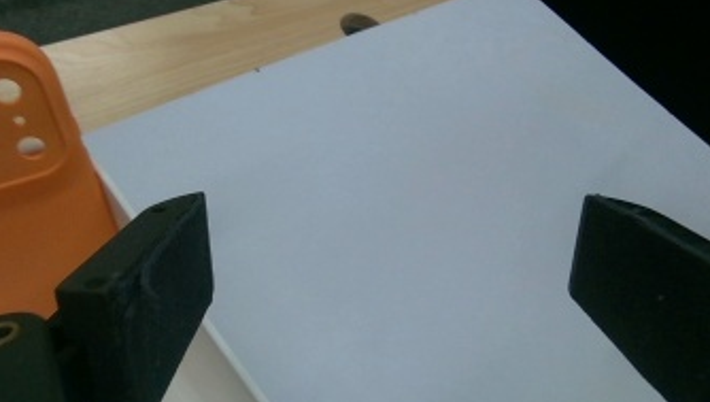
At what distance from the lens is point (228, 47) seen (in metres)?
0.403

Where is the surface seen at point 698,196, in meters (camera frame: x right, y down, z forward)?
(0.341, -0.004, 0.464)

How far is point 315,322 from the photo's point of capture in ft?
0.902

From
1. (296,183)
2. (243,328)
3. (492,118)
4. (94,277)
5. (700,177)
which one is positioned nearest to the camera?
(94,277)

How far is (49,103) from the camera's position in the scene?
0.149m

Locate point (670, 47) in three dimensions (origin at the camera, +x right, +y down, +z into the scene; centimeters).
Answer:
(48.6, -23.6, 72.4)

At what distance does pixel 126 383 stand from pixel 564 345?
323mm

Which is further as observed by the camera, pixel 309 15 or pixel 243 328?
pixel 309 15

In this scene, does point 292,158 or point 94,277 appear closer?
point 94,277

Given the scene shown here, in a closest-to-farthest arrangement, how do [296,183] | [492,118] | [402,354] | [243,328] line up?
[243,328] < [402,354] < [296,183] < [492,118]

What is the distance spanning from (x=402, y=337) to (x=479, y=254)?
0.095 metres

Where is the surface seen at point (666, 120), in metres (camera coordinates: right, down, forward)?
(0.347, -0.090, 0.522)

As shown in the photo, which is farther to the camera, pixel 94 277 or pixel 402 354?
pixel 402 354

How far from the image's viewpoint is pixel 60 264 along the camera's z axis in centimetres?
17.8

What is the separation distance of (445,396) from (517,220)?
0.161 metres

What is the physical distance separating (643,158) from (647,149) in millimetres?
19

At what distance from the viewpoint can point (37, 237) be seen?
0.552 feet

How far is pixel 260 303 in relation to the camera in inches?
10.65

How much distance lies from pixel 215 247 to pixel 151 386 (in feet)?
0.702

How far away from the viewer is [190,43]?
39.1 centimetres

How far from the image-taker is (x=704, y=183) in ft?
1.570

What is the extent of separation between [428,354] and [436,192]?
0.421ft

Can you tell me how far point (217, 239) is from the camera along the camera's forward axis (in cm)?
28.4
